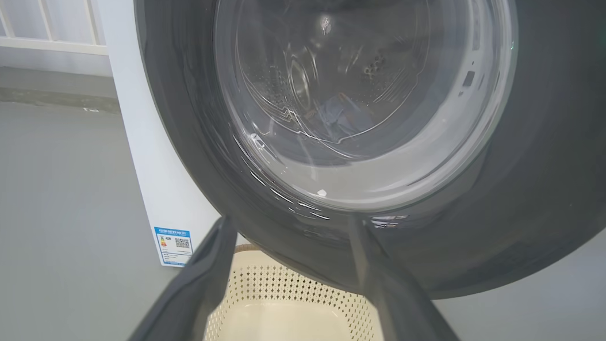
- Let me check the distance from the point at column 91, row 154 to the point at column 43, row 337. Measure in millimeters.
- Around 500 mm.
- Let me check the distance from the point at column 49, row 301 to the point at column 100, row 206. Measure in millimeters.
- Around 240 mm.
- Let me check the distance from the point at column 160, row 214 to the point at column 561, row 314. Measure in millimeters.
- Around 865 mm.
